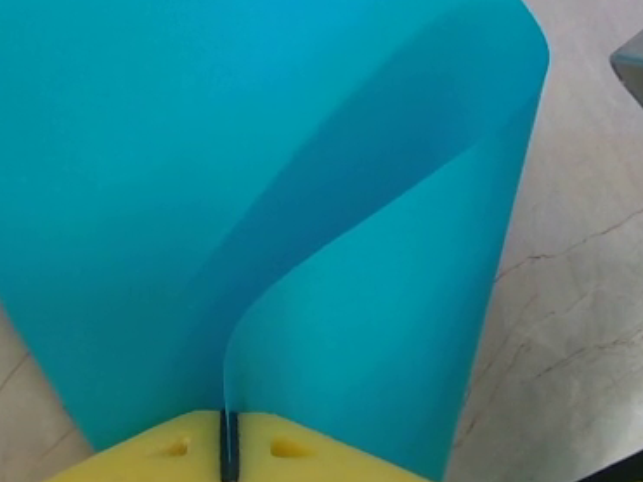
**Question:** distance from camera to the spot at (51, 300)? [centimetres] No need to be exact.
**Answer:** roughly 8 centimetres

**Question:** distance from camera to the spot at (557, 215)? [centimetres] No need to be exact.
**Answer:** roughly 14 centimetres

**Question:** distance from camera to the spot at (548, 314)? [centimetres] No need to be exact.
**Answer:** roughly 14 centimetres

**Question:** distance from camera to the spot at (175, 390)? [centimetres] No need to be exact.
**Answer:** roughly 9 centimetres

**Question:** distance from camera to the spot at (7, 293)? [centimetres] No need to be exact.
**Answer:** roughly 8 centimetres

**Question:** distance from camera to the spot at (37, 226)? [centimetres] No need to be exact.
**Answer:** roughly 8 centimetres

